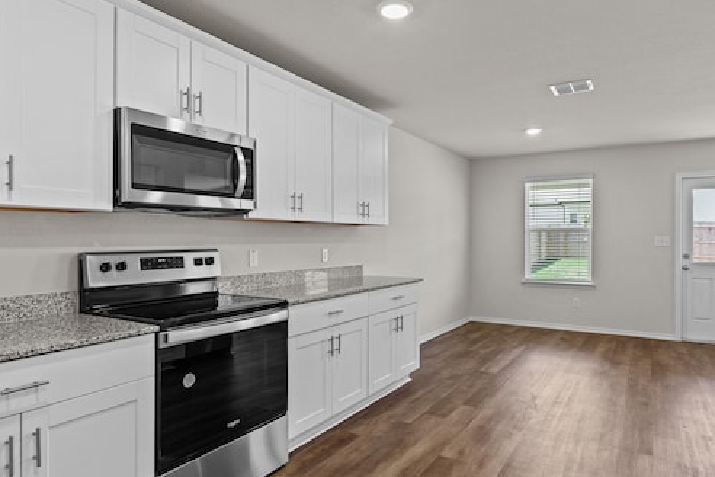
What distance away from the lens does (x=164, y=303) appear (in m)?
2.67

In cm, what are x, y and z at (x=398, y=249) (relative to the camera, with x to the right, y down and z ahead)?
(46, 12, 517)

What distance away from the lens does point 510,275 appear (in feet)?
21.9

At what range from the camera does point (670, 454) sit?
2.72m

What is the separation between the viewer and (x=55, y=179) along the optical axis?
205 centimetres

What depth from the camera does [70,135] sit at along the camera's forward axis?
6.84 feet

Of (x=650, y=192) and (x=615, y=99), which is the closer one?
(x=615, y=99)

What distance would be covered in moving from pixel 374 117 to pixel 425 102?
1.55ft

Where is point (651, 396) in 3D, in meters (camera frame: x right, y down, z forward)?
(2.34, 1.25, 3.68)

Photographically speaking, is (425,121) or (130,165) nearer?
(130,165)

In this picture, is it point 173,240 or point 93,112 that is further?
point 173,240

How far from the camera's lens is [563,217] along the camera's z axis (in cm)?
631

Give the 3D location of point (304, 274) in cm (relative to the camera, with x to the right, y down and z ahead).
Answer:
(-41, 28, 384)

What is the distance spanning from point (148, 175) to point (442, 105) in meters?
2.70

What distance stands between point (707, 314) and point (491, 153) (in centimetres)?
324

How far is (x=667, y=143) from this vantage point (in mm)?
5574

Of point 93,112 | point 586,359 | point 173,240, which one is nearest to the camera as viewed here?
point 93,112

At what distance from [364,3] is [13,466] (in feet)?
7.80

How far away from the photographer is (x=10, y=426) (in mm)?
1646

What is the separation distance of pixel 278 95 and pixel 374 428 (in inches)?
88.6

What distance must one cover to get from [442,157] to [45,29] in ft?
15.5

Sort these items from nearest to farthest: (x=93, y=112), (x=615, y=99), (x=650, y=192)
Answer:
(x=93, y=112) < (x=615, y=99) < (x=650, y=192)

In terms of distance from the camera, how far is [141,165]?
2304mm
